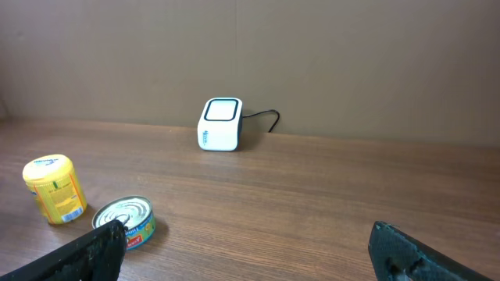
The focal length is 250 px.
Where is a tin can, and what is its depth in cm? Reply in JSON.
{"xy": [129, 210], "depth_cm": 34.0}
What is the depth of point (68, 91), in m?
0.773
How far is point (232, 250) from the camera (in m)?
0.312
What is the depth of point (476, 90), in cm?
51.3
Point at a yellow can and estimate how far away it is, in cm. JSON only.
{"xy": [49, 176], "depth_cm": 33.6}
